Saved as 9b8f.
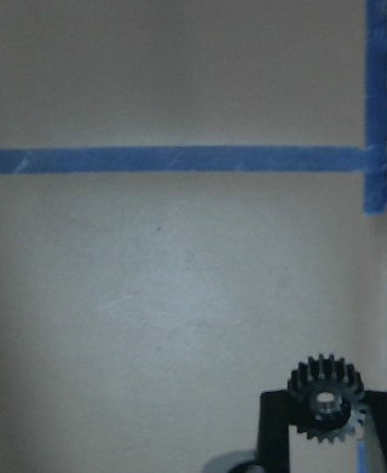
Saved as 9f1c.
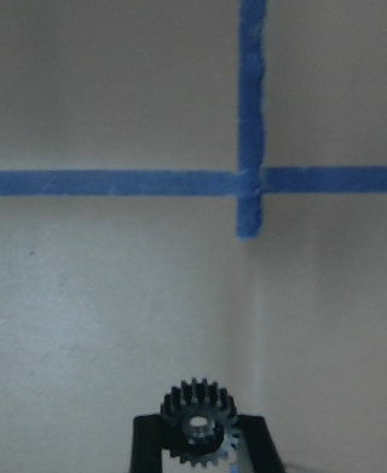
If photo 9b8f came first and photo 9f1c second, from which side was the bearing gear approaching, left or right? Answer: Right
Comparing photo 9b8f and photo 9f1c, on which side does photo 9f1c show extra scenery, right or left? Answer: Right
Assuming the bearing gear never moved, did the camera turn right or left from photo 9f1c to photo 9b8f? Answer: Left
